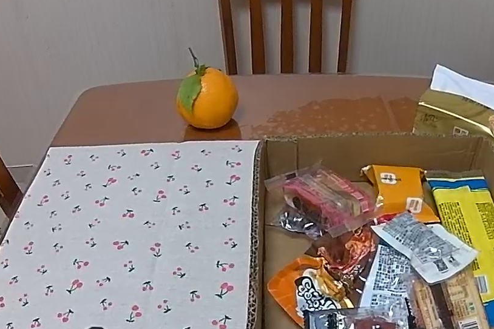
> Pushing it away from the image centre, which direction does the yellow packet seen at (397, 186) go: right or left?
Right
> Would shifting the orange seen at (208, 93) to the right, in the camera's view, reduce its clearance from the yellow packet seen at (397, 186)?
Yes
